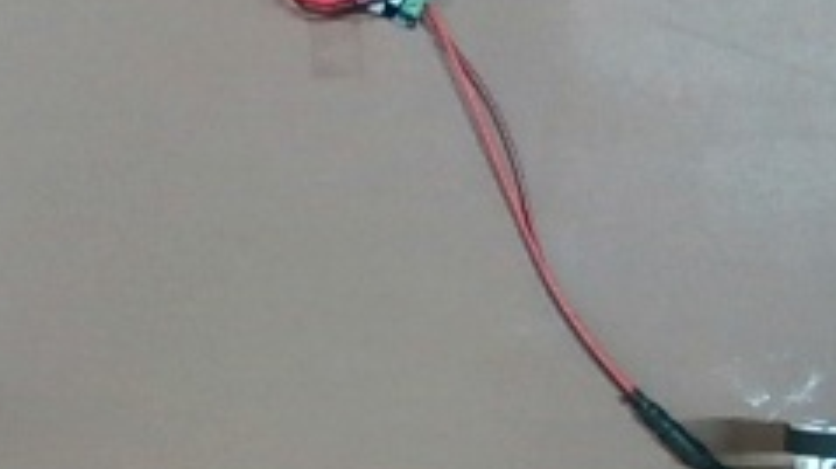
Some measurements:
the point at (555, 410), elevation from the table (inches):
0.0
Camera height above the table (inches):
23.6
